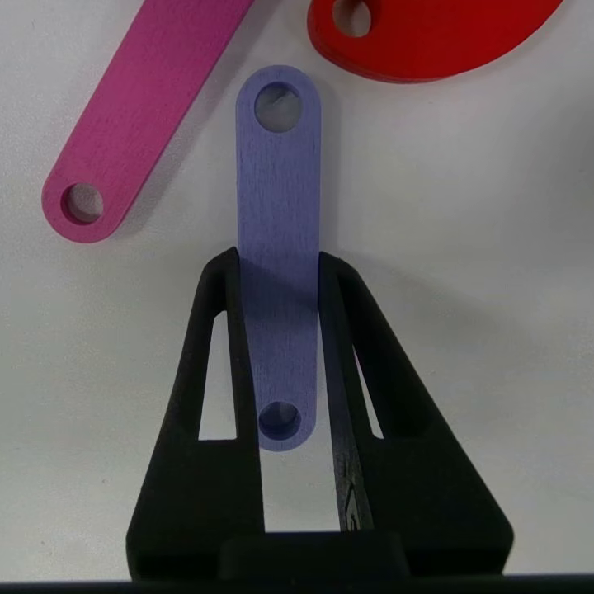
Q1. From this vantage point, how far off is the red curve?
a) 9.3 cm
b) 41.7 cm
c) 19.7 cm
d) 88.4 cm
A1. a) 9.3 cm

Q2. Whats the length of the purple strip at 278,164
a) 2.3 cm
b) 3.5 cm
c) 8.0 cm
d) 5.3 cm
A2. c) 8.0 cm

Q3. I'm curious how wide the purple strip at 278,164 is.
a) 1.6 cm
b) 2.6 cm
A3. a) 1.6 cm

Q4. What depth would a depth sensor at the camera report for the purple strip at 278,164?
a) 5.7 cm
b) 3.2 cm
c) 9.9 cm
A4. c) 9.9 cm

